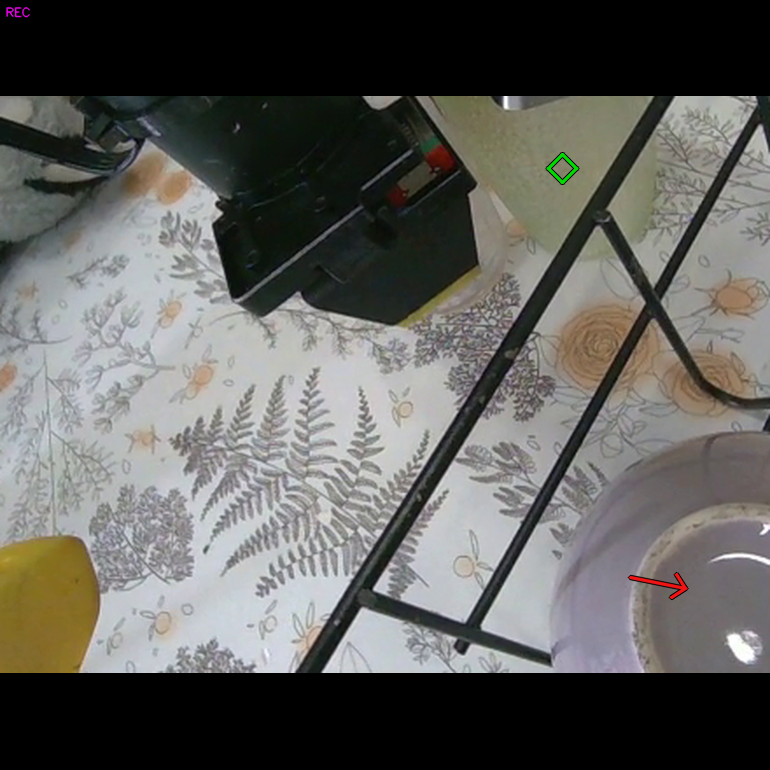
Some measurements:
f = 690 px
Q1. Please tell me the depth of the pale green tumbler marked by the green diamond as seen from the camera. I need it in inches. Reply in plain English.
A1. That's 9.5 in.

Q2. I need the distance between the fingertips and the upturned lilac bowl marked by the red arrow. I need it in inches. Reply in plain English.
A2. Around 3.3 in, I'd say.

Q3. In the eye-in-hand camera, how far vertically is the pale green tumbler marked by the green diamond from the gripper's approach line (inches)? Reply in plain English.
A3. Approximately 0.5 in up.

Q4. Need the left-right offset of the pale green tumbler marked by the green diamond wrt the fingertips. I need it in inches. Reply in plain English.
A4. I'd say 1.9 in right.

